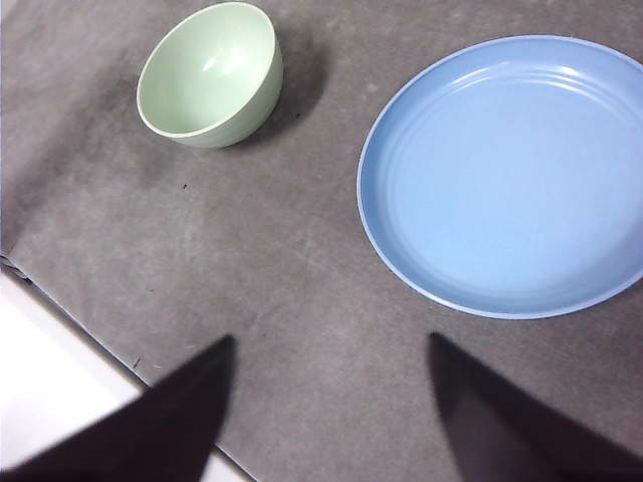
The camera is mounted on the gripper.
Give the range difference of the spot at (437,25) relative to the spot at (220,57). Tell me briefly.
About -6.4 centimetres.
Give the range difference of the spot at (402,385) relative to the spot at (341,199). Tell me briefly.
About -6.4 centimetres.
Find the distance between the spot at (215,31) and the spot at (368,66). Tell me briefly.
Roughly 15.4 centimetres in a straight line.
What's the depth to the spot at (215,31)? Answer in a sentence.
It's about 42.9 centimetres away.
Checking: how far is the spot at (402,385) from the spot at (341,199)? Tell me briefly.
Somewhere around 14.5 centimetres.
